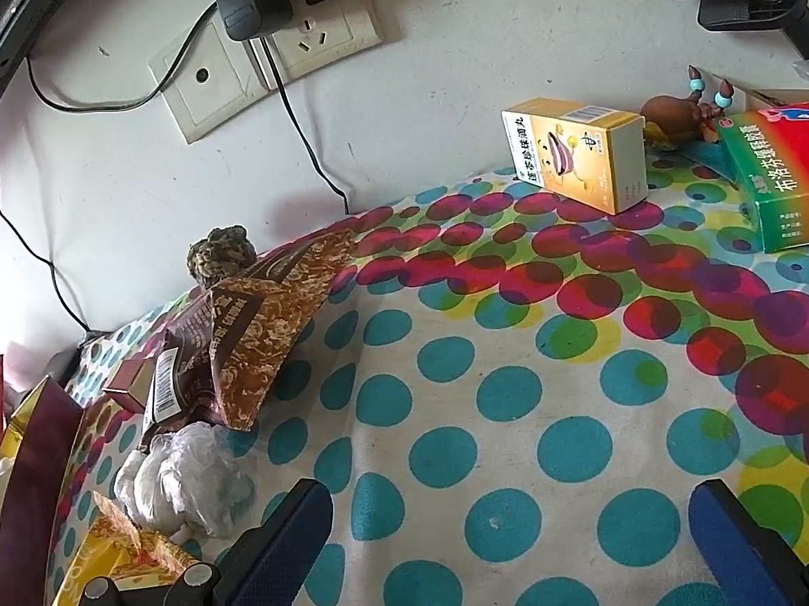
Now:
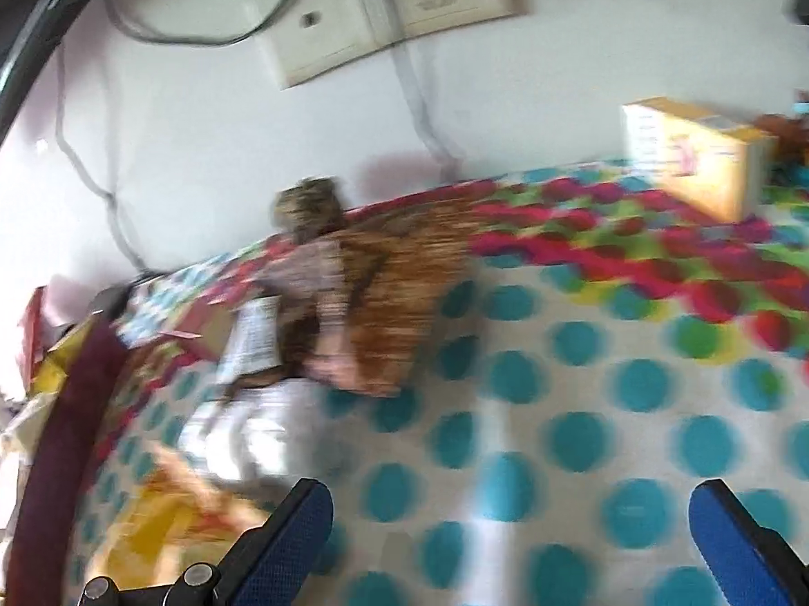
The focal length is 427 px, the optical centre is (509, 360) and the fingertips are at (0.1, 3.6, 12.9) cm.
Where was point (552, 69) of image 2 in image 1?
[430, 89]
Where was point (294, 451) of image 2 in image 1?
[197, 489]
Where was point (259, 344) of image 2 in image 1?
[165, 393]
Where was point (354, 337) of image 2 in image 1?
[228, 379]
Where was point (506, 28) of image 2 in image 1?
[381, 56]
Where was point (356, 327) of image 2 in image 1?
[230, 369]
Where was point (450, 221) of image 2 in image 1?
[322, 256]
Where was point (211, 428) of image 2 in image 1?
[137, 474]
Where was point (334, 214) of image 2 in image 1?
[243, 260]
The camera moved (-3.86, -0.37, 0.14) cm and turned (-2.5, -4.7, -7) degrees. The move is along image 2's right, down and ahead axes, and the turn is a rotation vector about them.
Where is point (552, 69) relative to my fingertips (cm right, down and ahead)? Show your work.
Same point in image 1: (430, 89)
Lens distortion: too large to triangulate
Estimated depth ≈ 23.2 cm
Right of the camera ≈ 2.8 cm
Down from the camera ≈ -19.2 cm
From the fingertips = (right, down, depth) - fingertips = (2.8, -19.2, 23.2) - (0.1, 3.6, 12.9) = (2.7, -22.8, 10.3) cm
Would closing now pinch that exact spot? no
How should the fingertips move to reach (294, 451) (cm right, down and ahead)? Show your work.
Same point in image 1: (197, 489)
Lens distortion: too large to triangulate
Estimated depth ≈ 13.4 cm
Right of the camera ≈ -7.6 cm
Down from the camera ≈ 3.2 cm
From the fingertips = (right, down, depth) - fingertips = (-7.6, 3.2, 13.4) - (0.1, 3.6, 12.9) = (-7.7, -0.4, 0.5) cm
Would closing now pinch that exact spot? no
